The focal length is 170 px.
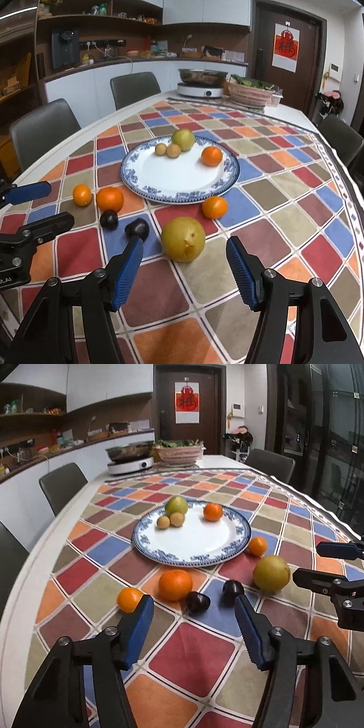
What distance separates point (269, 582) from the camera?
0.18 metres

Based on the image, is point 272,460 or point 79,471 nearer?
point 272,460

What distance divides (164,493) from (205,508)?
0.21 meters

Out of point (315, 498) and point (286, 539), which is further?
point (315, 498)

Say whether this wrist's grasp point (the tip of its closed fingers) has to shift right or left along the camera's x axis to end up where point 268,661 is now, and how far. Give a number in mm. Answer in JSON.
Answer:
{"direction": "right", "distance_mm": 28}

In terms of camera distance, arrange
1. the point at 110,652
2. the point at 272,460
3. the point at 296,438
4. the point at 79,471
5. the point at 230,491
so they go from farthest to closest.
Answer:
the point at 296,438 → the point at 79,471 → the point at 272,460 → the point at 230,491 → the point at 110,652

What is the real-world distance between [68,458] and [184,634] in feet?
6.07

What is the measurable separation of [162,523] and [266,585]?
21.5 cm

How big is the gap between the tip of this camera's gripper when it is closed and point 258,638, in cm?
6.6

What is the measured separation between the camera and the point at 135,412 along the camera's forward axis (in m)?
1.62

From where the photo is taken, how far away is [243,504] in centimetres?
42.4

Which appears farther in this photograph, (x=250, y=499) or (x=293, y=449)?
(x=293, y=449)

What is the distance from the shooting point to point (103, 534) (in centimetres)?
34.3

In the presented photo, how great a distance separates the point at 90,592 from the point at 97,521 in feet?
0.76

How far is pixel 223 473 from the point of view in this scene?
2.300 feet

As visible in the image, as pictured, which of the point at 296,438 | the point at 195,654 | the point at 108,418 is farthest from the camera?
the point at 296,438

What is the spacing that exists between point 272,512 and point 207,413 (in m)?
2.39

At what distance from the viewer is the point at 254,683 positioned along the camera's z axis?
117 millimetres

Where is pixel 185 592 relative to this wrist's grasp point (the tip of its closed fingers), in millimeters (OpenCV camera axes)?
(-5, 12, 64)

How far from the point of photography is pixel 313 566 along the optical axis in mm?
235

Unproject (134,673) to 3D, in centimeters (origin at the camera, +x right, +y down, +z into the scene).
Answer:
(-5.1, 12.8, 13.5)

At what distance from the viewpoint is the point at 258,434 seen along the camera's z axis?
1.67 meters

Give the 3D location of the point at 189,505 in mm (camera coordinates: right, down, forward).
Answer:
(17, -96, 400)

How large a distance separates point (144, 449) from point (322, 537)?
0.80 metres

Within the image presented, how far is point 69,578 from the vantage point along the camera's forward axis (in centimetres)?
24.5

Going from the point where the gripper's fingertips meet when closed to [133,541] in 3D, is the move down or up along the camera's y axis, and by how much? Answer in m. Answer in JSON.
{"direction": "up", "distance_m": 0.050}

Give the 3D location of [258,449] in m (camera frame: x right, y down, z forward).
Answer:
(0.450, -0.594, 0.855)
